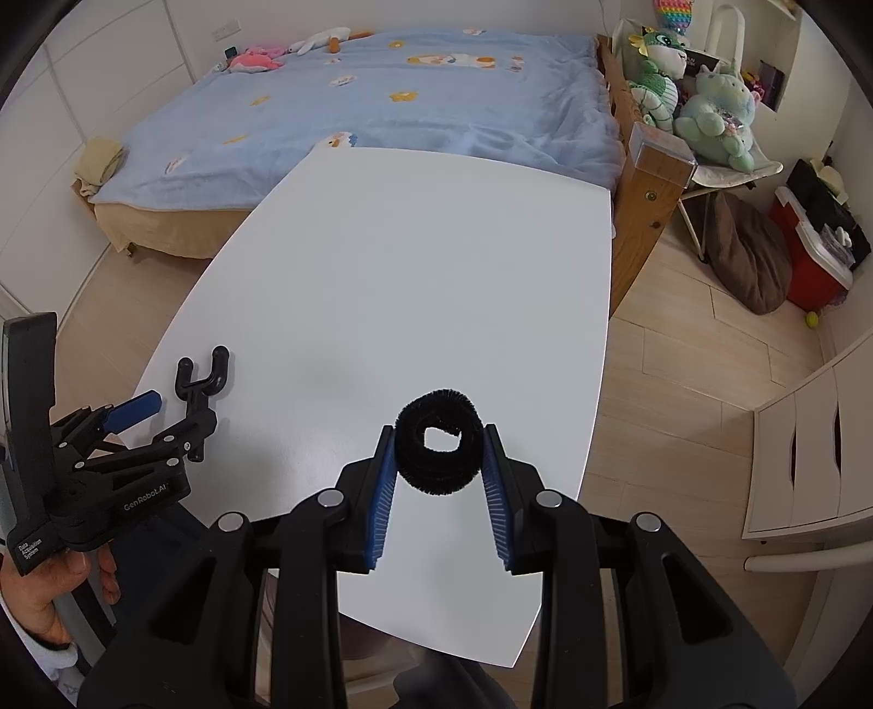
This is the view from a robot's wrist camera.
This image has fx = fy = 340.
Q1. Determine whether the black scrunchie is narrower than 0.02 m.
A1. No

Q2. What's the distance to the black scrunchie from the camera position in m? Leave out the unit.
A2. 0.109

